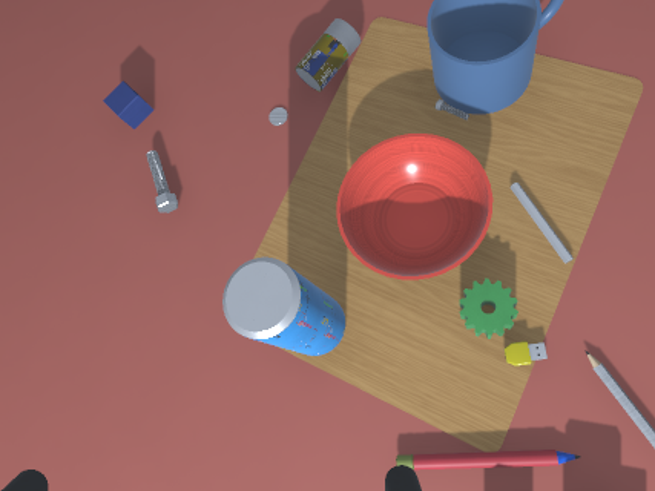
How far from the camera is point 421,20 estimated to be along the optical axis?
0.524 metres

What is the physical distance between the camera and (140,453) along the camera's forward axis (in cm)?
47.8

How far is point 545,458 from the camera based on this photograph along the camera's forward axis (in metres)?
0.387

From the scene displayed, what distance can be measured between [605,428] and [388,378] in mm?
161

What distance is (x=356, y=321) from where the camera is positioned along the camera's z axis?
459 millimetres

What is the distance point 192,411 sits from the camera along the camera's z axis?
476 mm

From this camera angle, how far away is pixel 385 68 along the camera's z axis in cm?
51.9

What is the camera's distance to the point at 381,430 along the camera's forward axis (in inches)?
16.97

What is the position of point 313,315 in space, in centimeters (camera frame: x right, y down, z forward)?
(-0.9, 4.7, 36.9)

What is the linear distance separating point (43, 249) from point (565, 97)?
526mm

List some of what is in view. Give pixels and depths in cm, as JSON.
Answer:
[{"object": "USB stick", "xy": [525, 353], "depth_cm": 40.9}, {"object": "can", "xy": [283, 309], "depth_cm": 33.7}, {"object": "gear", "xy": [493, 299], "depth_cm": 41.4}, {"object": "pencil", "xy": [645, 427], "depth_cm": 37.9}, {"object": "bowl", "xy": [414, 206], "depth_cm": 47.0}, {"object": "marker", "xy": [485, 459], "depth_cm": 39.6}]

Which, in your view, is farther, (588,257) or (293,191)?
(293,191)

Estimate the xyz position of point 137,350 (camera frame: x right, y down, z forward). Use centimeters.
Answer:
(-17.6, 9.7, 50.6)

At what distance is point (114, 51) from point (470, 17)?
39.4 centimetres

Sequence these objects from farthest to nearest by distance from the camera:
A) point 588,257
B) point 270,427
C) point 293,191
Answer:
point 293,191
point 270,427
point 588,257

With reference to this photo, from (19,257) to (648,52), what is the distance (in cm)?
63.1

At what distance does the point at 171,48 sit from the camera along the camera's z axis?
1.957ft
